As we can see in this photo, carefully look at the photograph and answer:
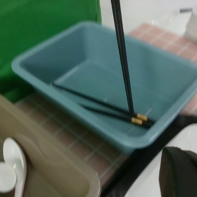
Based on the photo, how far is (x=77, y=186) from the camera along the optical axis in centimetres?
32.6

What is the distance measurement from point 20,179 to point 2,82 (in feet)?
0.631

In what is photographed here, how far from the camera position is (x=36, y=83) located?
422 mm

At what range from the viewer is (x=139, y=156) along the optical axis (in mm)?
412

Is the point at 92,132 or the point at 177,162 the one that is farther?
the point at 92,132

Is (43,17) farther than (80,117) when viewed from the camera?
Yes

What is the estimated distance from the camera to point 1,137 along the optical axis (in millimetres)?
431

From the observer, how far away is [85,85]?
0.546 metres

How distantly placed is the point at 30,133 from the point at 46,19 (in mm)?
241

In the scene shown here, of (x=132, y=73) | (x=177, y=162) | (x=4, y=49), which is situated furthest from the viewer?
(x=132, y=73)

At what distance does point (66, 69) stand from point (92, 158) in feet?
0.762

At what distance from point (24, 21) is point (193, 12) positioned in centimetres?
43.5

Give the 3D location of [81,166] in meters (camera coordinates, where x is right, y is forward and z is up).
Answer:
(-0.022, 0.311, -0.087)

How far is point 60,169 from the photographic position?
13.40 inches

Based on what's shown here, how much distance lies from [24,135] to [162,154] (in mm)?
294

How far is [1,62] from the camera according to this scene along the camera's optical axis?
0.447 meters

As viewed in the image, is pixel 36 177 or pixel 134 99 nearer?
pixel 36 177

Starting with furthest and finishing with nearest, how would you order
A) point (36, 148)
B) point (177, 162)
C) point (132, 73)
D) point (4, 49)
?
point (132, 73), point (4, 49), point (36, 148), point (177, 162)

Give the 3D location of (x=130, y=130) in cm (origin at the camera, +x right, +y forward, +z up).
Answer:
(5.8, 45.9, -5.9)

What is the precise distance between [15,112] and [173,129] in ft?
0.904

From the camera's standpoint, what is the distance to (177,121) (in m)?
0.462

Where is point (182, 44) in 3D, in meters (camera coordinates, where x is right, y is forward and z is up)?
(0.222, 0.669, 0.144)

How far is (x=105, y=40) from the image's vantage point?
0.548 meters
